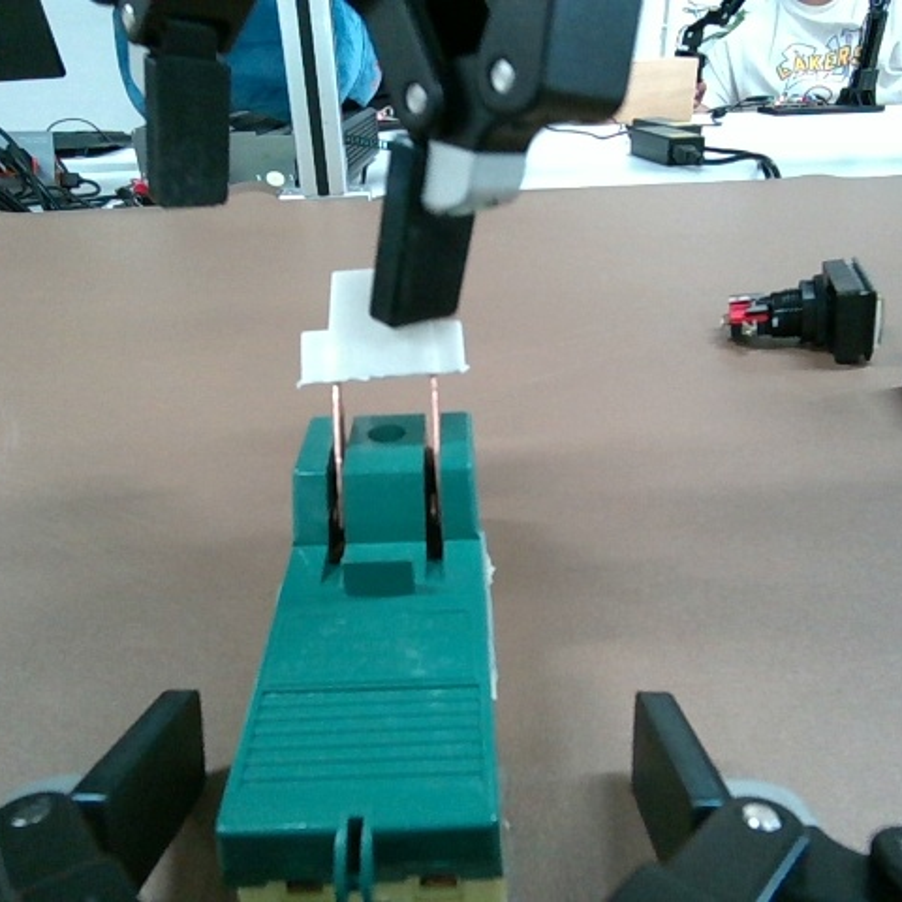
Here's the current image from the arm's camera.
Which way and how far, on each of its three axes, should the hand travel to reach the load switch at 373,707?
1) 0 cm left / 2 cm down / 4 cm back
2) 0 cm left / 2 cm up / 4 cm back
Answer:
2
